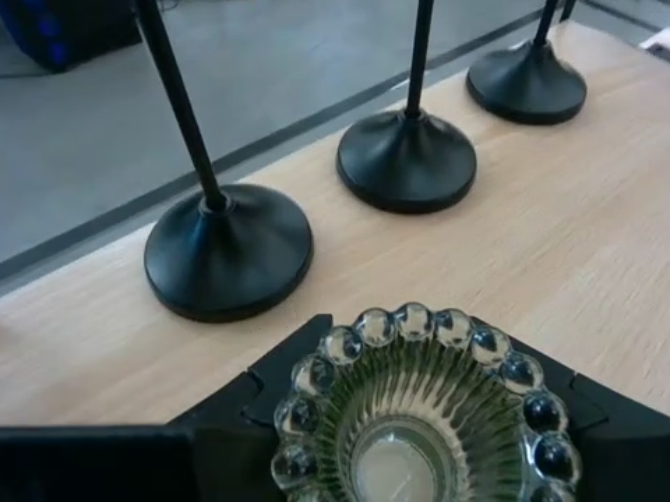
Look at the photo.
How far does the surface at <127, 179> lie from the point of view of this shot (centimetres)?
164.5 cm

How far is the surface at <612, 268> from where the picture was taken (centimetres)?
19.1 cm

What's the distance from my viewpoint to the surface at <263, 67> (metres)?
2.071 m

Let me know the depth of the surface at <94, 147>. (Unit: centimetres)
175.9 cm

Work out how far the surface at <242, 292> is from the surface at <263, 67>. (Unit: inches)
82.7 in

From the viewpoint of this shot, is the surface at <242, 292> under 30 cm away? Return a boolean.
true

